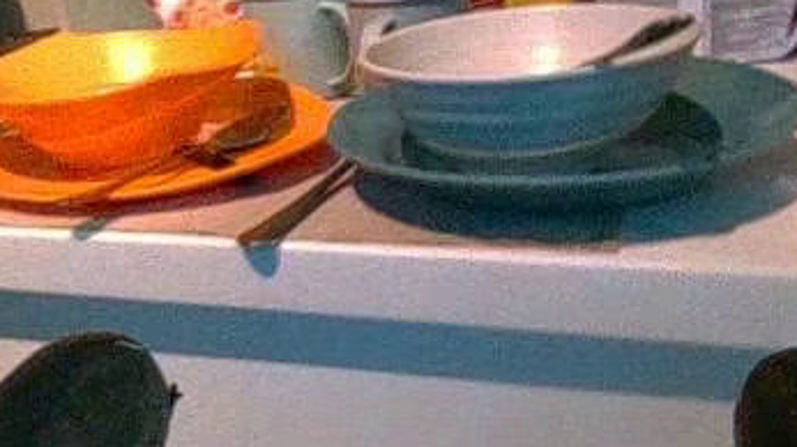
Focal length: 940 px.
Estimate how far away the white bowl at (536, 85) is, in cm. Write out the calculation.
Real size ≈ 12.3 cm
Opposite edges: (391, 99), (678, 73)
Size in pixels = √((678 − 391)² + (99 − 73)²) = 288 px
Distance = focal length × real size ÷ size in pixels = 940 × 12.3 ÷ 288 = 40.1 cm
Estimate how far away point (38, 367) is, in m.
0.086
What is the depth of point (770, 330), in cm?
36.1
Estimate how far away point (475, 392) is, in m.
0.437
